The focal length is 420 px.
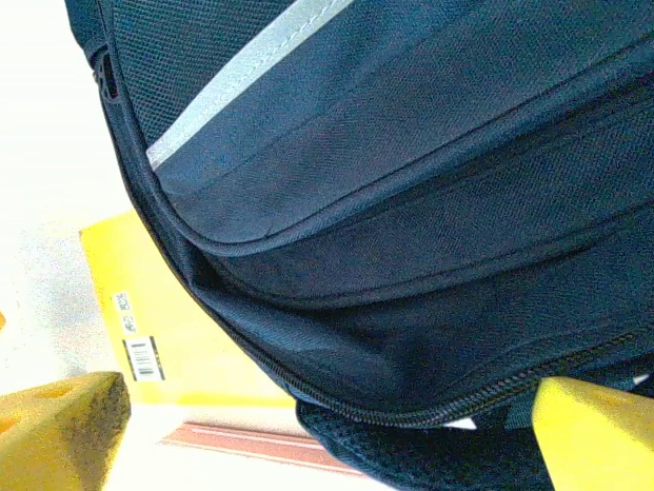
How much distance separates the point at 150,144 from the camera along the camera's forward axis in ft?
0.597

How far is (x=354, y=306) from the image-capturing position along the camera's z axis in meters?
0.150

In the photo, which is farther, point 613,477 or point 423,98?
point 423,98

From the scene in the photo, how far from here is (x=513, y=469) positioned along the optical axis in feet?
0.384

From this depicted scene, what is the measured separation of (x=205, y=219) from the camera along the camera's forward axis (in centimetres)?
16.7

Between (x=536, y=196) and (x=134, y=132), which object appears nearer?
(x=536, y=196)

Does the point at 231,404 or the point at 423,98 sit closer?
the point at 423,98

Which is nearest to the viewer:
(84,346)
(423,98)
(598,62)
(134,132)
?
(598,62)

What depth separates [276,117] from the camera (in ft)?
0.457

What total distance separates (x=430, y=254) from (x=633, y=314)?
5.4cm

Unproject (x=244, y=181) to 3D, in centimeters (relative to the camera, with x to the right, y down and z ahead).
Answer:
(-3.1, -2.4, 15.5)

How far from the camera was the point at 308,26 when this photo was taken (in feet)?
0.395

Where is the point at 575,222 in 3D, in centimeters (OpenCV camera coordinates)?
(6.6, -0.6, 10.8)

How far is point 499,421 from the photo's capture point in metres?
0.127

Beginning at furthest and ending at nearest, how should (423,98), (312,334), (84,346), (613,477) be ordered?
(84,346) > (312,334) > (423,98) > (613,477)

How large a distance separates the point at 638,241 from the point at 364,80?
8.4cm

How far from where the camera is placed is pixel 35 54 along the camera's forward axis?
0.344 meters

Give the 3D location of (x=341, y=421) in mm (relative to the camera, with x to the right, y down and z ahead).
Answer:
(5, 63, 148)

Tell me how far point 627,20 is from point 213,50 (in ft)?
0.434

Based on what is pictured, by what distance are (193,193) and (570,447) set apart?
0.149m

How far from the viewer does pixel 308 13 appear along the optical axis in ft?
0.387

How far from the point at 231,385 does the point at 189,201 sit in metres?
0.142

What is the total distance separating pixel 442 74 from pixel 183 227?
11.7 centimetres
